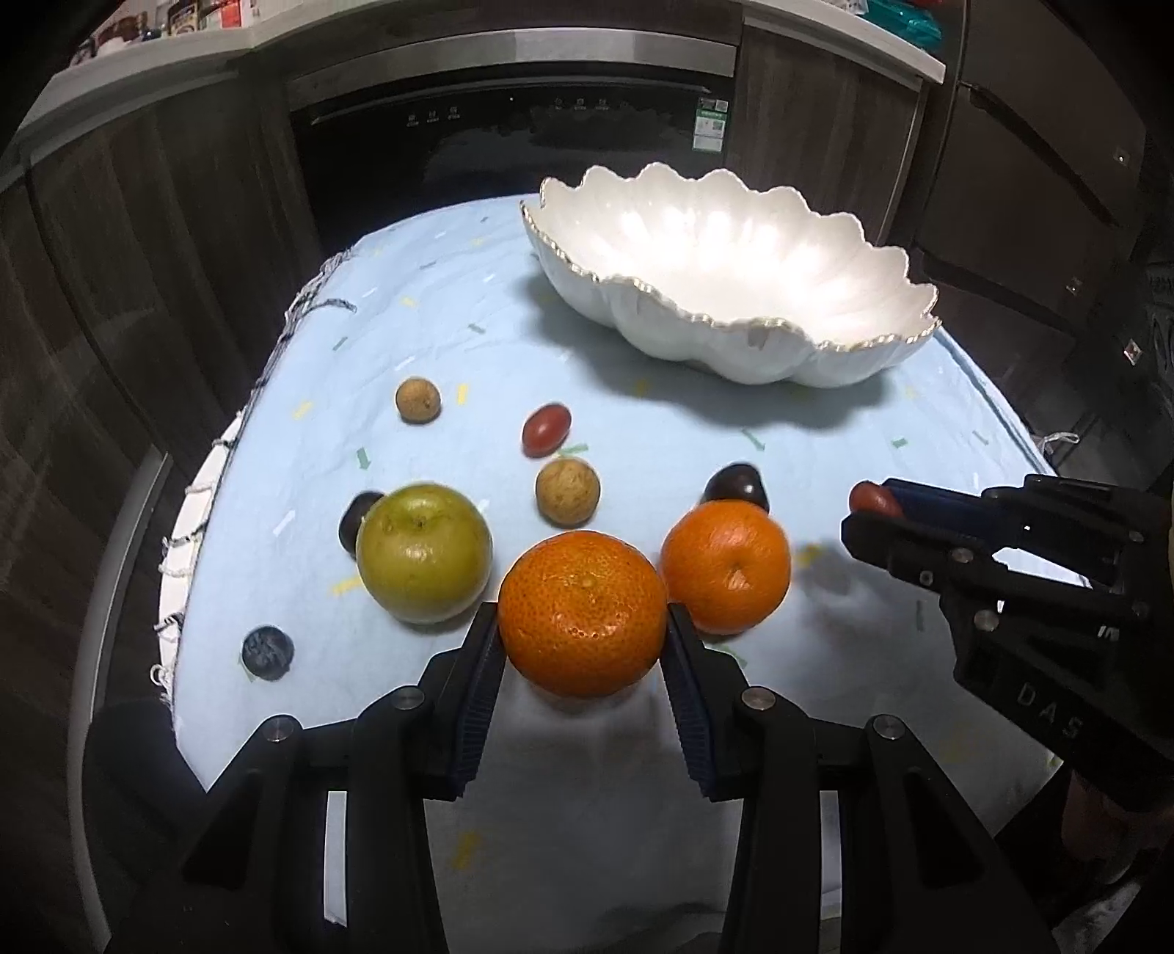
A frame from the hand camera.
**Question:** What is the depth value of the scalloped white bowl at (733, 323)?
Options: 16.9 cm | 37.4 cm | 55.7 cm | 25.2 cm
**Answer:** 16.9 cm

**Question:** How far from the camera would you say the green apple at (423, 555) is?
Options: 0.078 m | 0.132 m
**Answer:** 0.132 m

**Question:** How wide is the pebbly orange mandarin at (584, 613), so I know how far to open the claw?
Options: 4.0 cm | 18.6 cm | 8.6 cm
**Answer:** 4.0 cm

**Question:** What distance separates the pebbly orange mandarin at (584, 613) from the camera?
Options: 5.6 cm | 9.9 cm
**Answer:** 9.9 cm

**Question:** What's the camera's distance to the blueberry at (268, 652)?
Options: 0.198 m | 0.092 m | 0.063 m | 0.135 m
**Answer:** 0.135 m

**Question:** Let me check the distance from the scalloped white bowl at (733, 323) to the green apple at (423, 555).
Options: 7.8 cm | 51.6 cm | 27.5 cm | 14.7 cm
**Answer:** 14.7 cm

